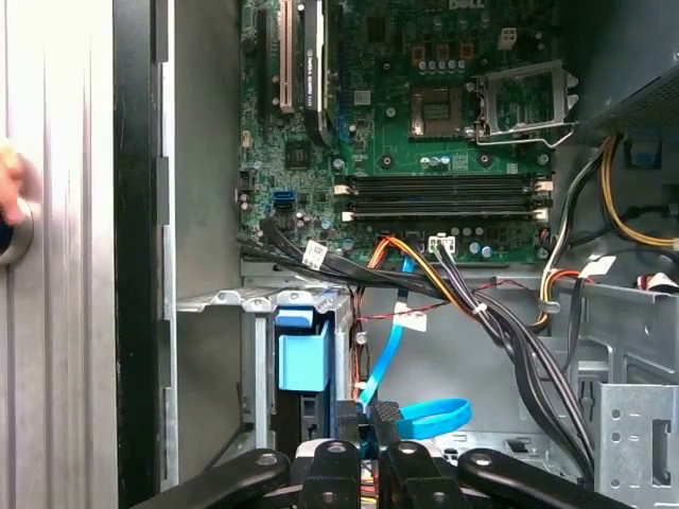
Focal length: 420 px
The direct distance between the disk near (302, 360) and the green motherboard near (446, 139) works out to 214mm.
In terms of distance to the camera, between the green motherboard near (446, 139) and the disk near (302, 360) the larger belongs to the green motherboard.
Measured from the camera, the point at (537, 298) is 327mm away.
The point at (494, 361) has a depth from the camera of 344mm.
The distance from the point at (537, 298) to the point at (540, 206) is 73mm.
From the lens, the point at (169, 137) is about 195mm away.
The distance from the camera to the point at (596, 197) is 318mm.
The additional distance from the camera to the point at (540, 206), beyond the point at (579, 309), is 49mm.
